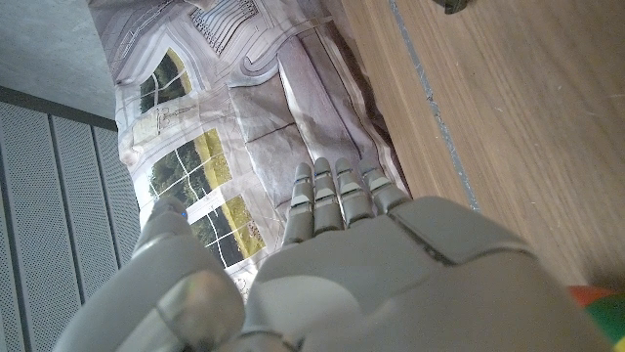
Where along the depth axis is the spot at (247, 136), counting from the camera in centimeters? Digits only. 60.6
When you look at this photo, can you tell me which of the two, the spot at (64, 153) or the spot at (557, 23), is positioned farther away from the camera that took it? spot at (64, 153)
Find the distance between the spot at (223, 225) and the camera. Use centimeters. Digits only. 60.6
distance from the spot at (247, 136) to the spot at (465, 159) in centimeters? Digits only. 50.0
